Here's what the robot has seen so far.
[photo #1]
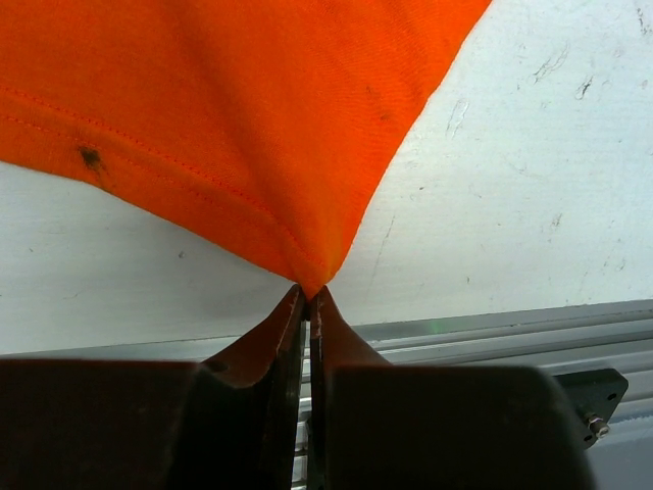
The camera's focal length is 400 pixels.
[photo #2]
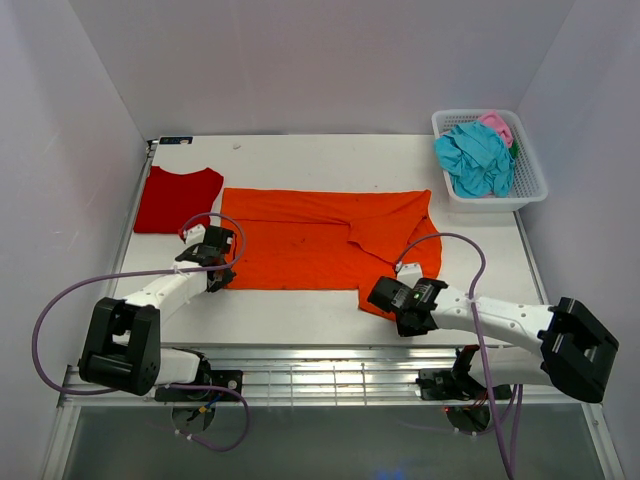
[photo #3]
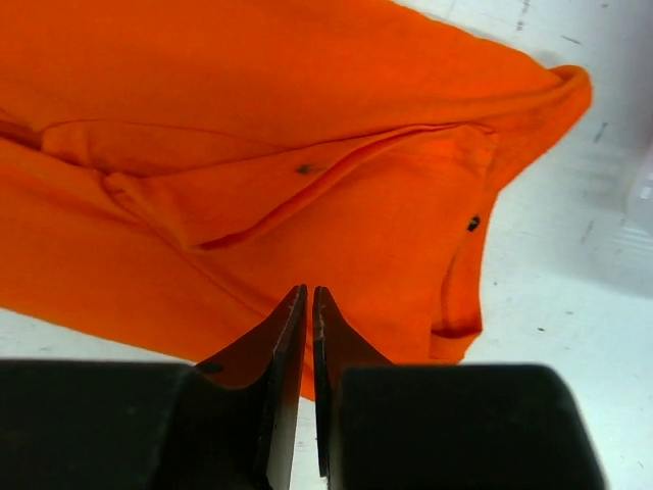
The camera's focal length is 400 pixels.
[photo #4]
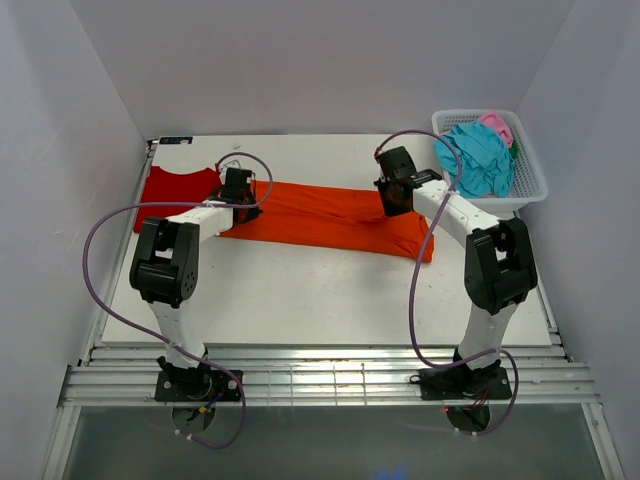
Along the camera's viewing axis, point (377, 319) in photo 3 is 0.227 m out.
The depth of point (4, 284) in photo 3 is 0.203 m.
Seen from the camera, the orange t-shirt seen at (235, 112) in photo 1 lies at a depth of 0.121 m.
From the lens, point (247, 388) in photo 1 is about 0.044 m away.
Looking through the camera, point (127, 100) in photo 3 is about 0.184 m away.
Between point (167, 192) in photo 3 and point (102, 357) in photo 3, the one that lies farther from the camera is point (102, 357) in photo 3.
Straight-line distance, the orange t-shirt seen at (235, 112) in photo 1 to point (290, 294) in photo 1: 0.060 m.
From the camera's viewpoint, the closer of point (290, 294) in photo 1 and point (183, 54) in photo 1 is point (183, 54) in photo 1.
